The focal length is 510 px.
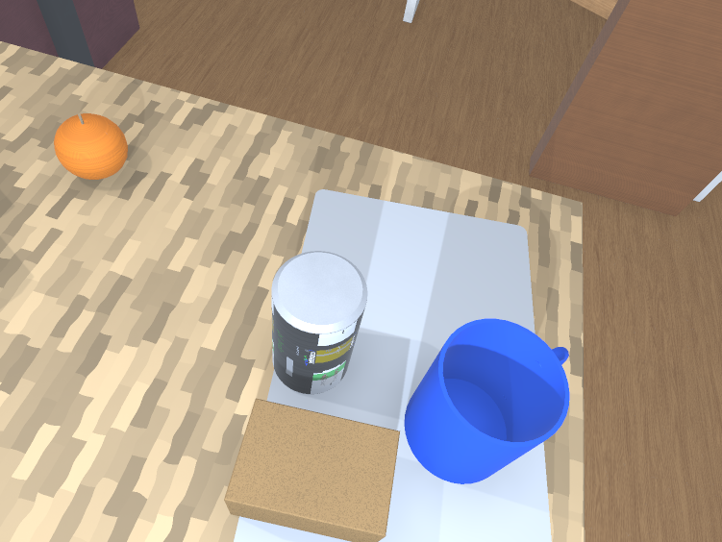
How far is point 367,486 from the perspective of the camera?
0.343 meters

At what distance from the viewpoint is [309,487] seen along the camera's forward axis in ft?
1.109

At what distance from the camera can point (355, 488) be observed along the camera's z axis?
1.121ft

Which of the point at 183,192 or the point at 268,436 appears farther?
the point at 183,192

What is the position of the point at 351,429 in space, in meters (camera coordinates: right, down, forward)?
(-0.007, 0.111, 0.363)

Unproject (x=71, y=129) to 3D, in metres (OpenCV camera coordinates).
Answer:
(-0.273, -0.134, 0.484)

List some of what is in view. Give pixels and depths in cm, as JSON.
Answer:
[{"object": "can", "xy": [315, 319], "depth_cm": 33.7}, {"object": "mug", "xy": [490, 396], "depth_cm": 45.0}, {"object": "box", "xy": [314, 473], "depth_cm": 34.3}]

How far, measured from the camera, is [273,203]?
0.543 metres

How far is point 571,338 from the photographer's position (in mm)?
501

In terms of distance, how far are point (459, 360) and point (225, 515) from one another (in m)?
0.212

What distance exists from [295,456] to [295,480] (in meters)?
0.015

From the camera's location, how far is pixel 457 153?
172.2 cm

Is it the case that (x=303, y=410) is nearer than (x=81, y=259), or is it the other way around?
(x=303, y=410)

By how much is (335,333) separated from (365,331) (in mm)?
136

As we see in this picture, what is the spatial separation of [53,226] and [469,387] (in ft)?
1.370

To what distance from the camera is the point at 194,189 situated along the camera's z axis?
21.22 inches

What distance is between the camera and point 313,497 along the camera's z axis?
1.100 ft
